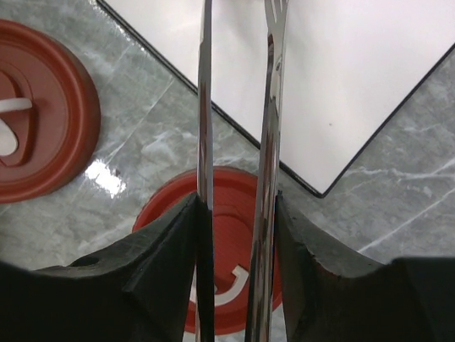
> How far should the end effector advance along its axis to be level with the red lid @ x=17, y=63?
about 9.4cm
> Estimate how far the red lid @ x=17, y=63 sits to the left or right of the gripper tips.
left 13.9cm
